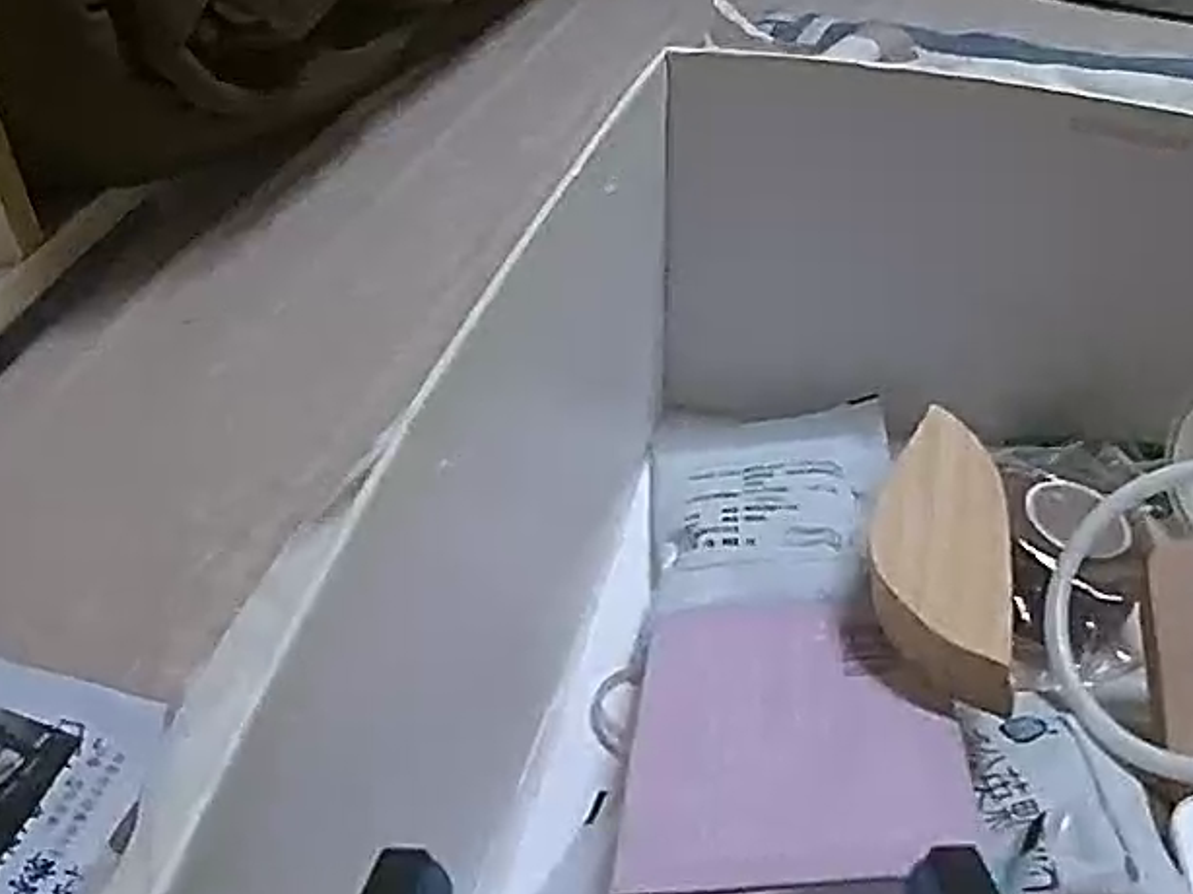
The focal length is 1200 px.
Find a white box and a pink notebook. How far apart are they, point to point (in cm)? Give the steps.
White box: at (772, 232), depth ≈ 32.1 cm
Pink notebook: at (782, 776), depth ≈ 21.9 cm
Gap in the image plane ≈ 13.3 cm
Depth gap = 32.1 − 21.9 = 10.2 cm
Straight-line distance = √(gap in the image plane² + depth gap²) = √(13.3² + 10.2²) = 16.8 cm
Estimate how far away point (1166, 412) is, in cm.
32.7
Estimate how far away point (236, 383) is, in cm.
40.5
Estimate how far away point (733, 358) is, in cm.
34.8
